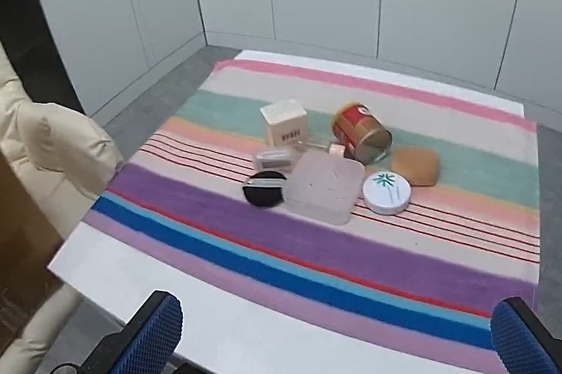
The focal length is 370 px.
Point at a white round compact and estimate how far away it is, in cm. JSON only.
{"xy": [387, 193], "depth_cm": 42.7}
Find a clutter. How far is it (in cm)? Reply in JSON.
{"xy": [367, 141], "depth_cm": 44.9}
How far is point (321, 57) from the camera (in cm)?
150.4
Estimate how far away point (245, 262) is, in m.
0.386
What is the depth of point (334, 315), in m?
0.346
